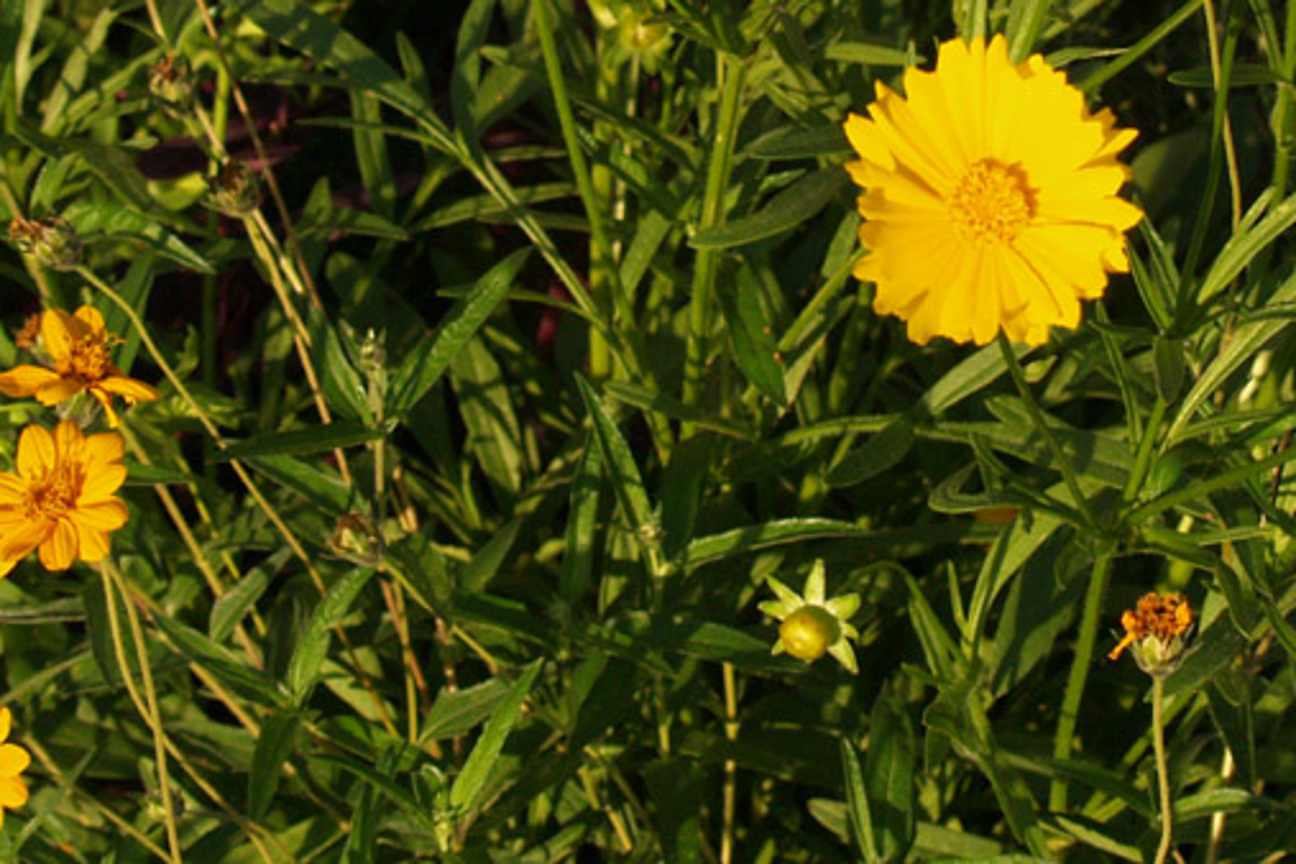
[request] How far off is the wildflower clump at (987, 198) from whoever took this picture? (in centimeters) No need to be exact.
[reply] The wildflower clump at (987, 198) sits about 49 cm away.
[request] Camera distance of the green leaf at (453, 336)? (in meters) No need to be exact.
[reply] 0.56 m.
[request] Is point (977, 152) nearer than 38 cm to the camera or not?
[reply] No.
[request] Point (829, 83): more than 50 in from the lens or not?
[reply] No.
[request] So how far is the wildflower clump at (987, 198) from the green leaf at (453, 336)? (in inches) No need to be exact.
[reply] About 5 in.
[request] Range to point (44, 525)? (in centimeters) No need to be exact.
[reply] I'd say 50 cm.
